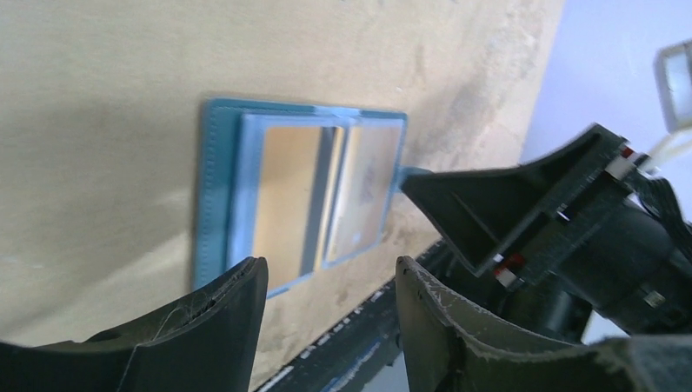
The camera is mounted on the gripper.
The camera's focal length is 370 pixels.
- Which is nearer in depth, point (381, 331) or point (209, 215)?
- point (209, 215)
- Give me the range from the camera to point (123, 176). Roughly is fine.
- 13 cm
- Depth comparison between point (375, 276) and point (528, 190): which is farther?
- point (375, 276)
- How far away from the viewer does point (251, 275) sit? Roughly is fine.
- 12 cm
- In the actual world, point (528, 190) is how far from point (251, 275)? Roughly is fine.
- 16 cm
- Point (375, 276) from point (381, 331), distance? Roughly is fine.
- 7 cm
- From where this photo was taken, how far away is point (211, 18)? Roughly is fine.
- 14 cm
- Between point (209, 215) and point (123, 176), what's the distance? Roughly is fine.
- 4 cm
